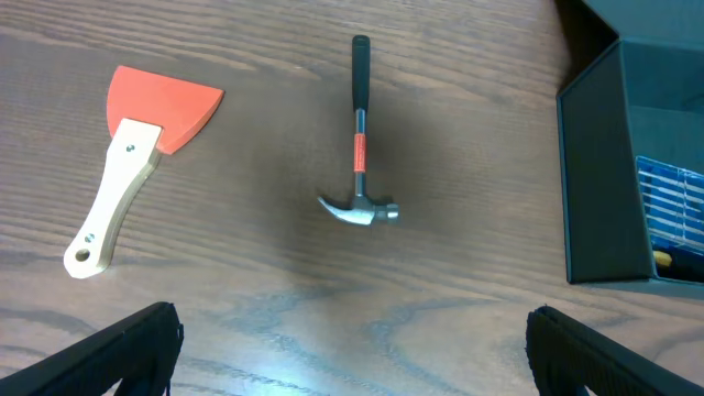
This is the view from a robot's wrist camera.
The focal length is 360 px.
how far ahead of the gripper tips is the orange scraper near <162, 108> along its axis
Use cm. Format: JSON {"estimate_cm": 23.7}
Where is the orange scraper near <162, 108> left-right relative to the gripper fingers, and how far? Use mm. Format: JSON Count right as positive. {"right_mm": -166}
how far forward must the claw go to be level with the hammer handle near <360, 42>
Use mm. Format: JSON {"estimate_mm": 300}
